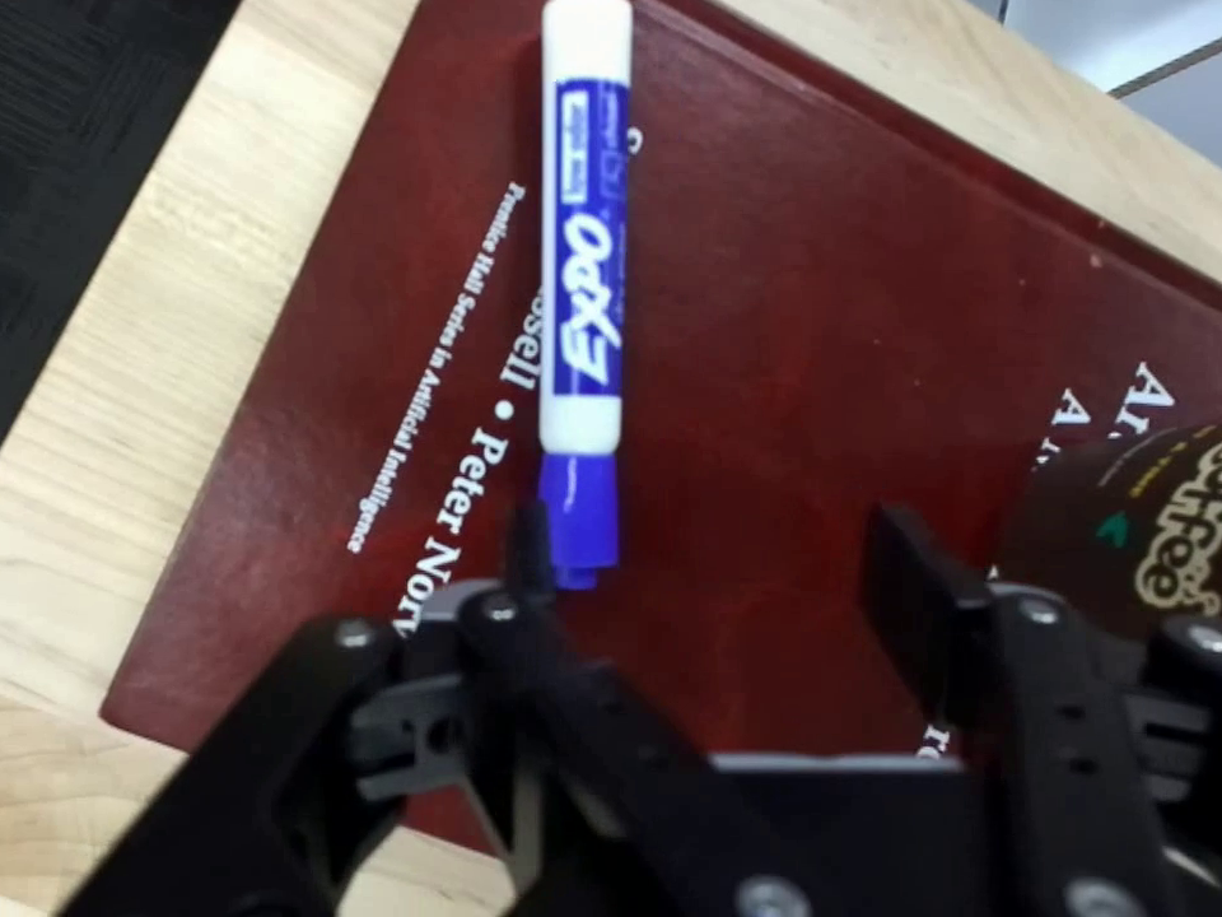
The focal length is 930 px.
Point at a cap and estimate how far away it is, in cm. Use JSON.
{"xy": [578, 475], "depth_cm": 19.5}
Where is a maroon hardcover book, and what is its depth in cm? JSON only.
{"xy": [900, 326], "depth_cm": 22.0}
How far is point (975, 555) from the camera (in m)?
0.225
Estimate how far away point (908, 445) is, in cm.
22.2
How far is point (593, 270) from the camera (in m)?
0.192
